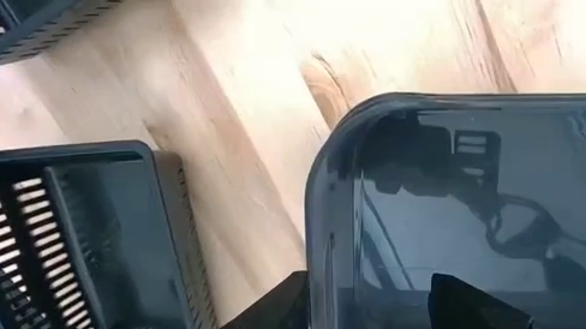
Relative to the claw's center line in the wrist camera, how far up or down is the black basket at (36, 18), in cm? Number only. Use signs: + is down.
-7.6
How far should the end effector advance along its axis to be level with the black basket at (36, 18), in cm? Number only.
7.7
If the gripper were to line up with the black basket at (36, 18), would it shift left or right?
left
